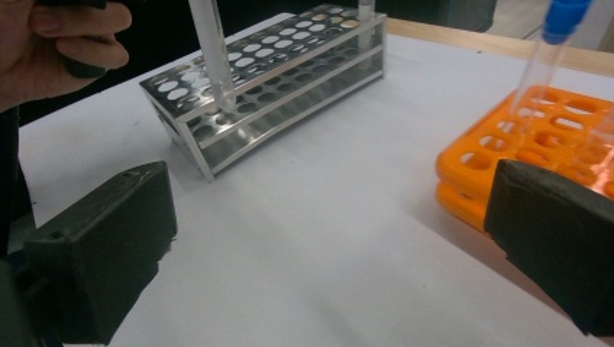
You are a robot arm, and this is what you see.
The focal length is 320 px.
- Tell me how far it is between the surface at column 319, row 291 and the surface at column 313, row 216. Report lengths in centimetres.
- approx 6.2 cm
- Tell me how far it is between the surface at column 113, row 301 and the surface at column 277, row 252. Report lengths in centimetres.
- approx 16.9 cm
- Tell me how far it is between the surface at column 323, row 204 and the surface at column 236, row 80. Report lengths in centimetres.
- approx 13.2 cm
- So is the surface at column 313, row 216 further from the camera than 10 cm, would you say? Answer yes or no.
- yes
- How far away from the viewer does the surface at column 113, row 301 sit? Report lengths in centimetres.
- The depth is 6.3 cm.
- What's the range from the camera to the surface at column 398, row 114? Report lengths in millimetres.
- That's 324 mm.
